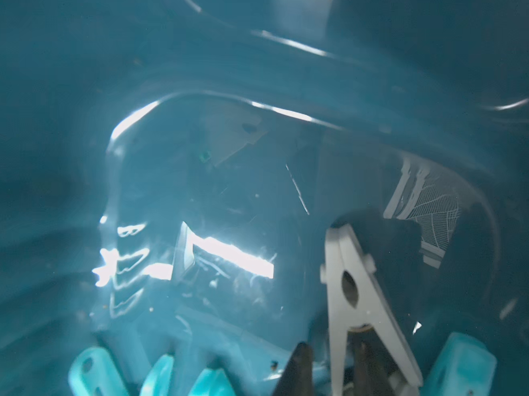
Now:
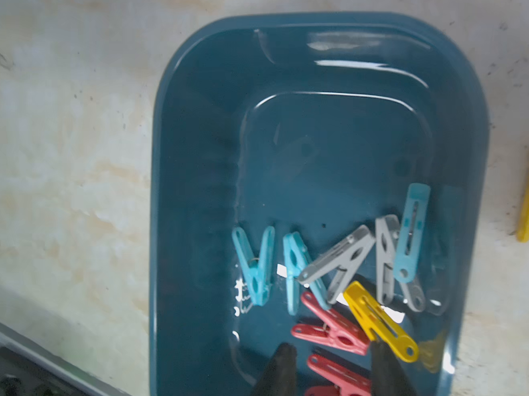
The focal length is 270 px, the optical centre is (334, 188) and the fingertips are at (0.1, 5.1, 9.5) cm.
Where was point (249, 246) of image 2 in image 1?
[119, 381]
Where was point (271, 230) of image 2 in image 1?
[165, 364]
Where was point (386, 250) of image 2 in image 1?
out of view
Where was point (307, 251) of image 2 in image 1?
out of view
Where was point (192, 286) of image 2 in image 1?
out of view
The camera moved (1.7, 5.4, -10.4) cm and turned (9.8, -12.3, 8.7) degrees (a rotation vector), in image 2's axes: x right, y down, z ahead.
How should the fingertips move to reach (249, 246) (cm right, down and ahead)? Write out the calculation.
In image 1: (119, 381)
Lens distortion: small
With the camera's turn undone = (119, 381) rotated by (-9.8, 12.3, -8.7) degrees = (211, 456)
Shift in y = 456 - 246 = 210 px
Pixels from centre = 456 - 188 = 268 px
Depth = (focal length * move down - pixels from centre * move ahead) / shift = (270 * 5.4 - 268 * (-10.4)) / 210 = (1458 - (-2787.2)) / 210 = 4245.2 / 210 = 20.2 cm
Right of the camera ~ -6.4 cm
Down from the camera ~ 4.1 cm
Offset = (right, down, depth) - fingertips = (-6.4, 4.1, 20.2) - (0.1, 5.1, 9.5) = (-6.5, -1.0, 10.7) cm
Would the fingertips close on that exact spot? no
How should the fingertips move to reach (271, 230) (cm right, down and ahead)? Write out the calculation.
In image 1: (165, 364)
Lens distortion: small
With the camera's turn undone = (165, 364) rotated by (-9.8, 12.3, -8.7) degrees = (252, 437)
Shift in y = 437 - 230 = 207 px
Pixels from centre = 437 - 188 = 249 px
Depth = (focal length * move down - pixels from centre * move ahead) / shift = (270 * 5.4 - 249 * (-10.4)) / 207 = (1458 - (-2589.6)) / 207 = 4047.6 / 207 = 19.6 cm
Right of the camera ~ -4.6 cm
Down from the camera ~ 2.8 cm
Offset = (right, down, depth) - fingertips = (-4.6, 2.8, 19.6) - (0.1, 5.1, 9.5) = (-4.7, -2.3, 10.1) cm
Would the fingertips close on that exact spot? no
